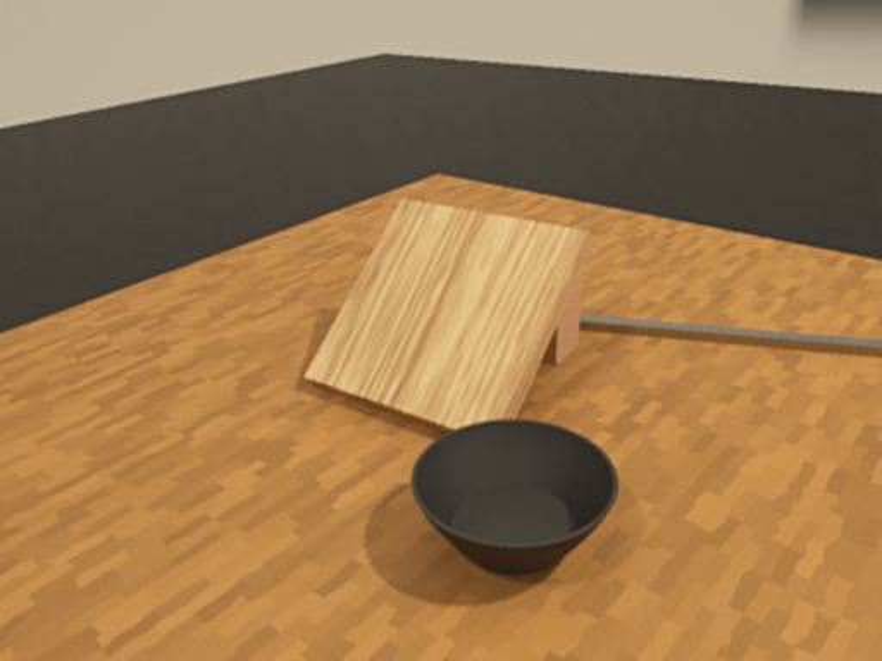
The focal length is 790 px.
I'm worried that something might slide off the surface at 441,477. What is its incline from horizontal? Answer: 60 deg
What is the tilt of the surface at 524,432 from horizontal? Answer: 65 deg
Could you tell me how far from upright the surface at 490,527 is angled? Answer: 90 deg
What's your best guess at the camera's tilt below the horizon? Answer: 27 deg
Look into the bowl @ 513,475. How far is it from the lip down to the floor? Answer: 2.9cm
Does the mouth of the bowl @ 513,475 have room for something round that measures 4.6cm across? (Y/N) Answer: Y
